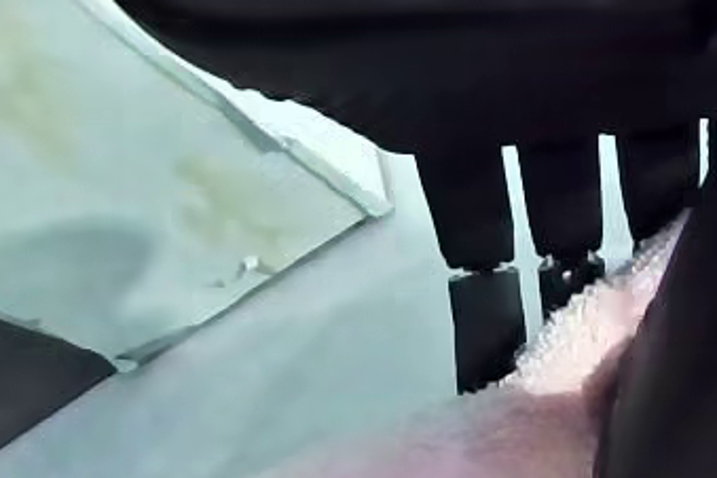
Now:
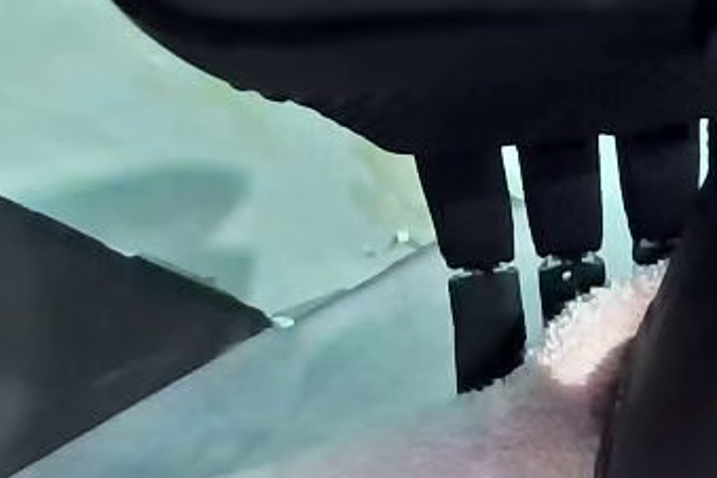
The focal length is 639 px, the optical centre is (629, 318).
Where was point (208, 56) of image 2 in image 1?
on the gripper
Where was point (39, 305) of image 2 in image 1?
out of view
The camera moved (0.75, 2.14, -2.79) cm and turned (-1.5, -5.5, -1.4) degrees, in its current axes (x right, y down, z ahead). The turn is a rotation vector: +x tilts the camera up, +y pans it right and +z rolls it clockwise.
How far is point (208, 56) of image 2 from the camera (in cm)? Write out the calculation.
Match in image 1: it moves with the camera, so can't triangulate
Estimated depth ≈ 5.8 cm
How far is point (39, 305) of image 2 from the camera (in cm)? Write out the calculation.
Match in image 1: out of view, so can't triangulate
Estimated depth ≈ 34.3 cm
